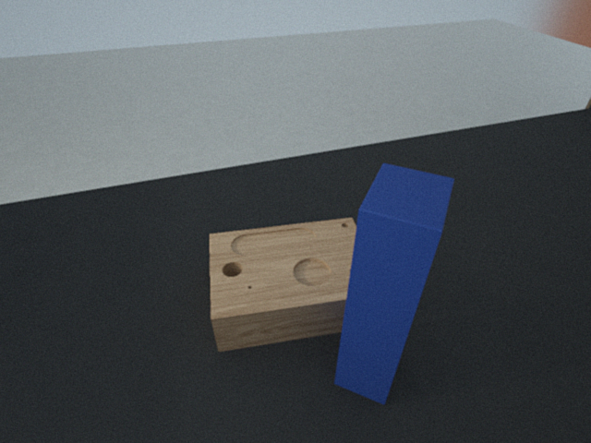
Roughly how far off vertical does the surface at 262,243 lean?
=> 90°
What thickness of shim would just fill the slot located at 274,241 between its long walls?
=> 3.9 centimetres
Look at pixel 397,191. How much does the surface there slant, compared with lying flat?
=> 0°
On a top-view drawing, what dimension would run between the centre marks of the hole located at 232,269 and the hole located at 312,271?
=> 9.0 centimetres
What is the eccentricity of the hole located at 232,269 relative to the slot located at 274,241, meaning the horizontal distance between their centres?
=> 6.6 centimetres
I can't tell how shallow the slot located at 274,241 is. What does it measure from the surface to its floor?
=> 0.3 centimetres
